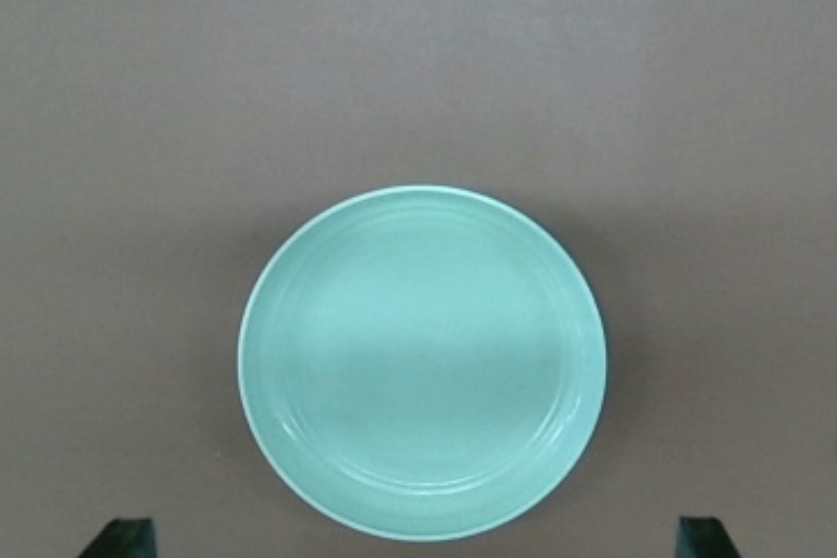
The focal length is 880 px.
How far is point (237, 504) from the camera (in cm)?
50.7
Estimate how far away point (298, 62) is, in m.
0.475
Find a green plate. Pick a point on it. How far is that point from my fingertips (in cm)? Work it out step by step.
Where the fingertips would meet: at (419, 537), depth ≈ 16.4 cm
Green plate: at (425, 359), depth ≈ 49.3 cm
Forward = object depth − fingertip depth = 49.3 − 16.4 = 32.9 cm
Right of the fingertips ≈ -1.7 cm
Down from the fingertips ≈ 2.4 cm
Straight-line distance = √(forward² + right² + down²) = √(32.9² + (-1.7)² + 2.4²) = 33.0 cm
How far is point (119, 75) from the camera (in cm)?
47.6
